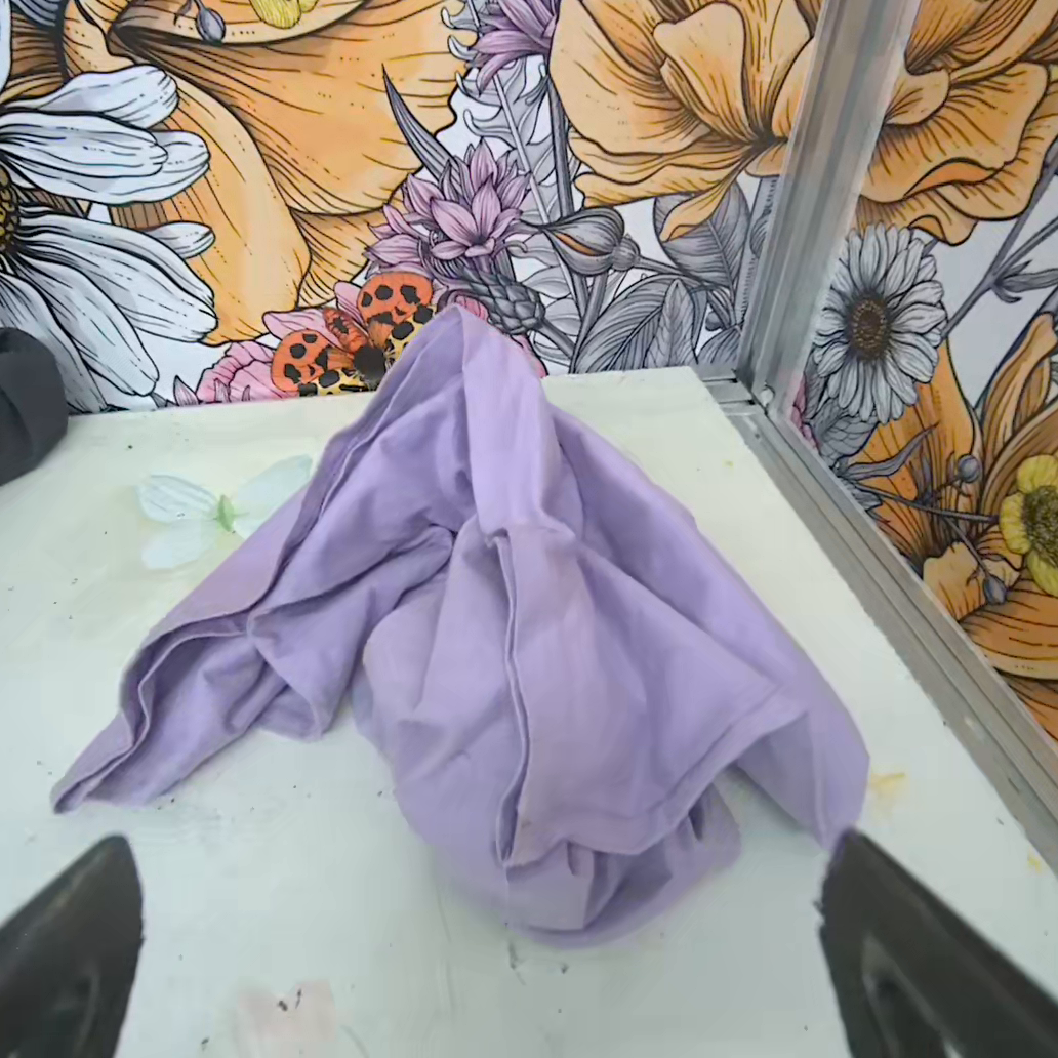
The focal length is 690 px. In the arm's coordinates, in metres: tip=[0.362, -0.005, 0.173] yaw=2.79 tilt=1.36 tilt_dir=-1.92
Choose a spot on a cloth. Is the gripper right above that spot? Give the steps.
Cloth: pixel (578, 670)
Where the gripper would land: below the image
Gap right in the image ≈ 0.034 m
Gap up in the image ≈ 0.099 m
Image right, in the arm's axes = (cos(yaw), sin(yaw)) = (cos(2.79), sin(2.79)) = (-0.939, 0.344)
Image up, in the arm's axes = (-sin(yaw), cos(yaw)) = (-0.344, -0.939)
Move = gap right · image right + gap up · image up = 0.034 · (-0.939, 0.344) + 0.099 · (-0.344, -0.939) = (-0.066, -0.081) m
Target = tip + move = (0.362, -0.005) + (-0.066, -0.081) = (0.296, -0.086) m
Length of the move = √((-0.066)² + (-0.081)²) = 0.104 m
Lined up (within 0.02 m)? 0.104 ≥ 0.02, so no
